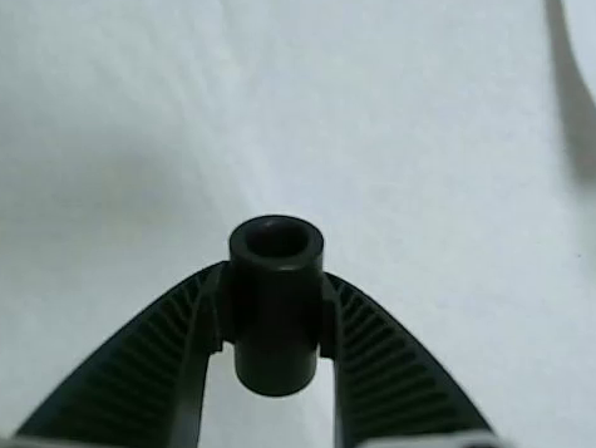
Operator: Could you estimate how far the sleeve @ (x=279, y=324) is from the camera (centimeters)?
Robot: Approximately 12.4 centimetres.
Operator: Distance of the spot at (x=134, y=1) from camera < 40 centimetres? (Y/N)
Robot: Y.
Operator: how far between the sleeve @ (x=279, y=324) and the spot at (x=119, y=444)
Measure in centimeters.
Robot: Approximately 4.8 centimetres.
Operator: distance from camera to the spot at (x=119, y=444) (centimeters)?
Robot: Approximately 8.1 centimetres.
